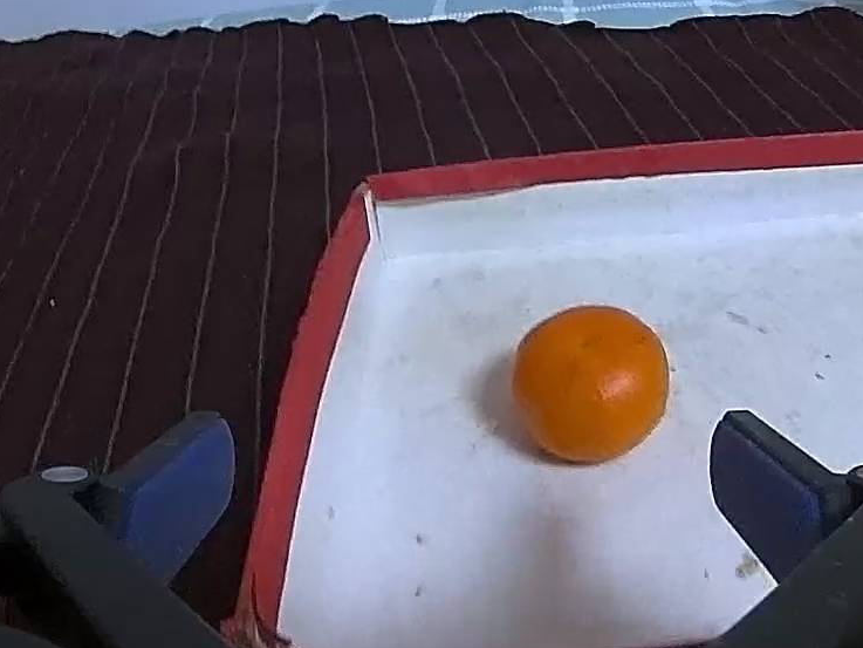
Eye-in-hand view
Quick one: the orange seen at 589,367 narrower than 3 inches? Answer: Yes
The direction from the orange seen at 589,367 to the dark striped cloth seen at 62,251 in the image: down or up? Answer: Up
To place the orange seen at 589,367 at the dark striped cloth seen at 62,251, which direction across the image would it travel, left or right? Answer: Left
